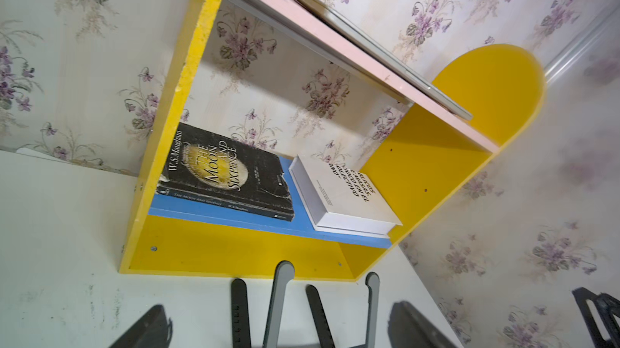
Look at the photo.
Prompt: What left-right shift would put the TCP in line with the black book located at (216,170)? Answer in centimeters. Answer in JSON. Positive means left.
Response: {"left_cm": 10.5}

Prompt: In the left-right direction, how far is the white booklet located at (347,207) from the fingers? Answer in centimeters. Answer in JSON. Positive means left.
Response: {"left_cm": -12.1}

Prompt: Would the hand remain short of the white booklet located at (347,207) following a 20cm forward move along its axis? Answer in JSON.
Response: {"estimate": true}

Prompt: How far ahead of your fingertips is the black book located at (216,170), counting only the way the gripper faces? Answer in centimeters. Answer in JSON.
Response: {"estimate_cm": 30.5}

